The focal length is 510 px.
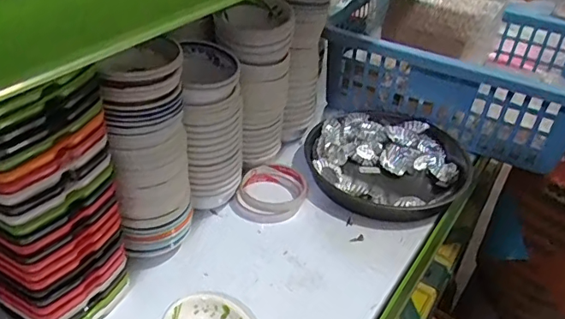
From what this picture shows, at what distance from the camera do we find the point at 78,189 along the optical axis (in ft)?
1.276

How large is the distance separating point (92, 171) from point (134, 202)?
0.088 metres

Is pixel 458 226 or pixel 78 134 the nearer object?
pixel 78 134

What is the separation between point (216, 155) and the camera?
0.559 meters

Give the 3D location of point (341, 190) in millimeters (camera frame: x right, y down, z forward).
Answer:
(74, 39, 636)

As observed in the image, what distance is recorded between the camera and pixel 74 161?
371mm

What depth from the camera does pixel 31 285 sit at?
397 millimetres

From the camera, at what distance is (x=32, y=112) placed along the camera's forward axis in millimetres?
322

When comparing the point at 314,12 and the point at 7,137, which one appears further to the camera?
the point at 314,12

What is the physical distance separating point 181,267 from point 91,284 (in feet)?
0.382

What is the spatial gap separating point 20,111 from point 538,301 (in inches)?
30.25

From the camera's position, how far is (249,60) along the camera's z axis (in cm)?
57.2

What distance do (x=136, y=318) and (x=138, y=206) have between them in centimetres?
10.7

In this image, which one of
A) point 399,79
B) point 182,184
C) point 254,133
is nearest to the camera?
point 182,184

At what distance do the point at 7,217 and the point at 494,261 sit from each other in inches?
28.63

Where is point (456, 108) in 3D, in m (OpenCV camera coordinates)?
(0.247, -0.072, 0.720)

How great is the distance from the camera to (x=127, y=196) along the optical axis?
1.552 feet

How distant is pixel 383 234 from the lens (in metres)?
0.601

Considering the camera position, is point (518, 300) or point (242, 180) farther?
point (518, 300)

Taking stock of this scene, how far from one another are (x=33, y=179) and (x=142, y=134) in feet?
0.363

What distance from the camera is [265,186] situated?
0.656 m

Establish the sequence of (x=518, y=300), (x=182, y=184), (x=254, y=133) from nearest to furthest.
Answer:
(x=182, y=184)
(x=254, y=133)
(x=518, y=300)

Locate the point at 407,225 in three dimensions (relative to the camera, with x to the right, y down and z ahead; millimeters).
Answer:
(149, 78, 606)
